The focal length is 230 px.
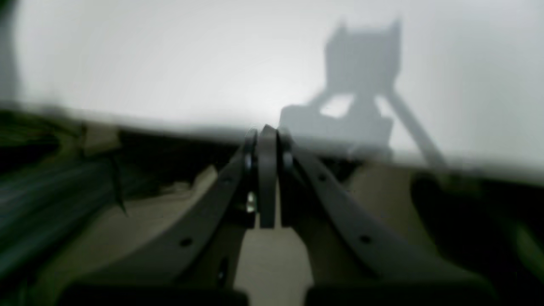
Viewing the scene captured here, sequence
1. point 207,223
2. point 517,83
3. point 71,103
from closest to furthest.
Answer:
1. point 207,223
2. point 517,83
3. point 71,103

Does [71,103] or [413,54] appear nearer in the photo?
[413,54]

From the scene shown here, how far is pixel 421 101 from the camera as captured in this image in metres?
0.147

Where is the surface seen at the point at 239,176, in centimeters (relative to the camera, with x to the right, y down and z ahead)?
(-1.2, 0.8, 8.3)

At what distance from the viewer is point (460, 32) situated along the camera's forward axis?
0.438 ft

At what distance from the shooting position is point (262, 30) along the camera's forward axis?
153 mm

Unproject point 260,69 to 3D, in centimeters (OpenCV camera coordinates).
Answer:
(-0.9, -5.7, 15.9)

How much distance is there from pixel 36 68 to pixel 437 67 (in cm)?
30.0

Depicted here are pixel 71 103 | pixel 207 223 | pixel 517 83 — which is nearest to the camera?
pixel 207 223

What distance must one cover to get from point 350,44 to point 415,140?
7.6cm

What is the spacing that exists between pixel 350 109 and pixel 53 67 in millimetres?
236

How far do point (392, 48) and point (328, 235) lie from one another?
0.425ft

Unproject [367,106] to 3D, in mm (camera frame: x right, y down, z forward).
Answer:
(62, -31, 153)

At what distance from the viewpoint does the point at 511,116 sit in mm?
140

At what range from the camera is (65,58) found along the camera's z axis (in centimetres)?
18.4

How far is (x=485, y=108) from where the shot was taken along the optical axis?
0.141m

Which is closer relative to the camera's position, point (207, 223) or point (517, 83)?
point (207, 223)

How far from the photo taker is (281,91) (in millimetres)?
160

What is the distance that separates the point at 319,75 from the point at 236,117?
0.213 ft

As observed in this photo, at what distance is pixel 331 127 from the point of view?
6.32 inches

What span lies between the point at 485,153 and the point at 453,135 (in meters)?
0.024

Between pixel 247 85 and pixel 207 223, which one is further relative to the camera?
pixel 247 85

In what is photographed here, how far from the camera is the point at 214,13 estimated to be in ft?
0.518
